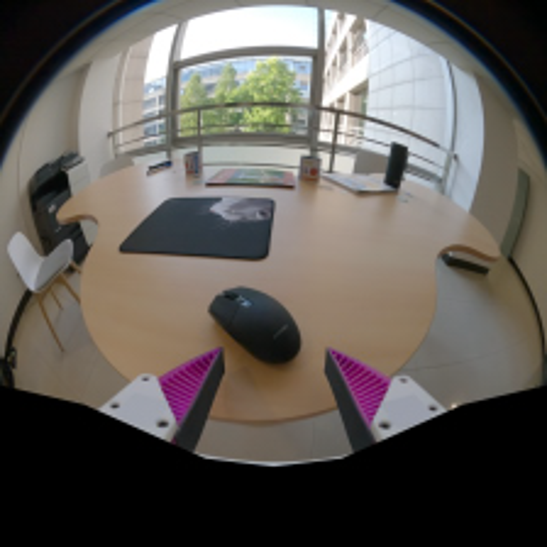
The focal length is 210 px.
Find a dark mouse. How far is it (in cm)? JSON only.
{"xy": [255, 321], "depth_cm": 20.0}
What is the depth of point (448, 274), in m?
1.596
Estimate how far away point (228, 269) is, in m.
0.308
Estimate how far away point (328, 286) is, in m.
0.292
